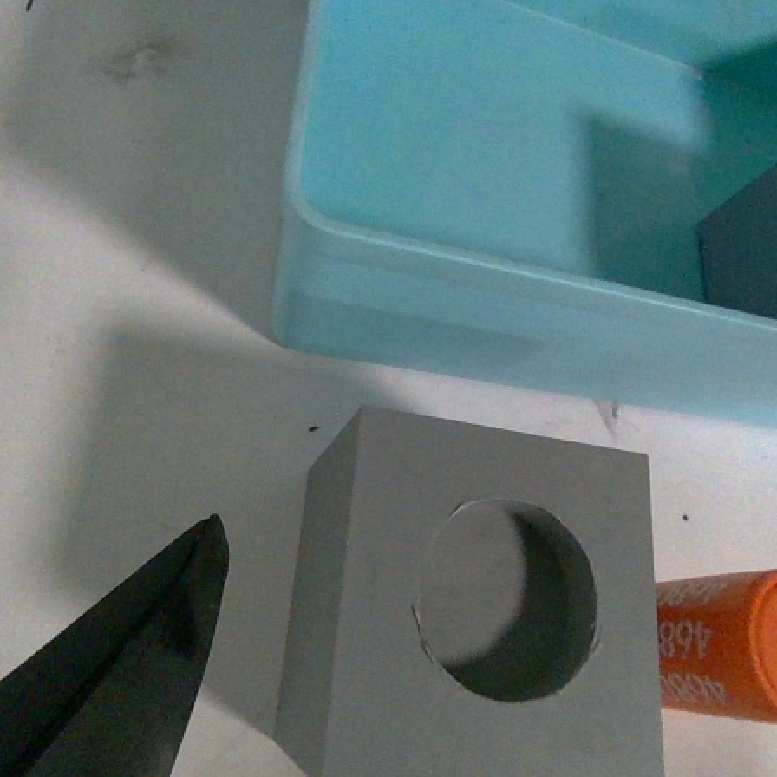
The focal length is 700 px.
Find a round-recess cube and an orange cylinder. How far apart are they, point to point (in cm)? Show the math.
Round-recess cube: at (477, 625), depth ~ 18.1 cm
Orange cylinder: at (739, 651), depth ~ 20.0 cm
Difference in the image plane ~ 7.9 cm
Depth difference = 20.0 - 18.1 = 1.9 cm
Straight-line distance = sqrt(difference in the image plane**2 + depth difference**2) = sqrt(7.9**2 + 1.9**2) = 8.1 cm
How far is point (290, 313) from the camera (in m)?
0.228
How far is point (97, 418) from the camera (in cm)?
23.3
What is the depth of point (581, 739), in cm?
16.8
